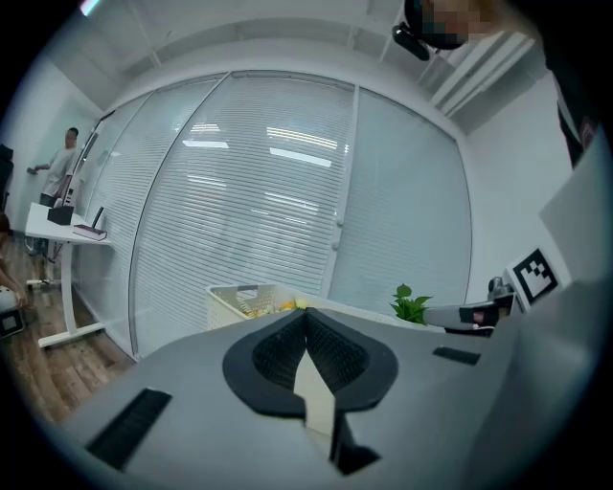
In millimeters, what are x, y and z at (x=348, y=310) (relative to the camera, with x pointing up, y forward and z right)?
(-179, 352, 112)

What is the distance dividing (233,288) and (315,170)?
627 mm

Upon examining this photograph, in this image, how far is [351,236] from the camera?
64.2 cm

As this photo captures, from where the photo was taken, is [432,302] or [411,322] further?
[432,302]

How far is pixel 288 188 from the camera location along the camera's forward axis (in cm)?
64.9

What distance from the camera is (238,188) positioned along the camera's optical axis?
2.073 feet

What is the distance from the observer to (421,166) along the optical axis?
738mm

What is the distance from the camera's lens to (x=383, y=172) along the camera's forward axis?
2.288ft

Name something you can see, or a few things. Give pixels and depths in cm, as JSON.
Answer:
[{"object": "basket", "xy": [238, 301], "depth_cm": 31.0}]

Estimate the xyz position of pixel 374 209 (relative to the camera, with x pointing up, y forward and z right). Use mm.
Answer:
(168, 667, 339)

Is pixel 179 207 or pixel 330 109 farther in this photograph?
pixel 330 109

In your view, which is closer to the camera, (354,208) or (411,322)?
(411,322)

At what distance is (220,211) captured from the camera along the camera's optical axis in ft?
2.018

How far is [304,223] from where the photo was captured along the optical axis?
0.636m

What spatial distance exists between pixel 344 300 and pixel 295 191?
54.3 centimetres

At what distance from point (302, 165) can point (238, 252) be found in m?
0.515

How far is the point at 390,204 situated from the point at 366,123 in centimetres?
57.5

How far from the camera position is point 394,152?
0.725 metres
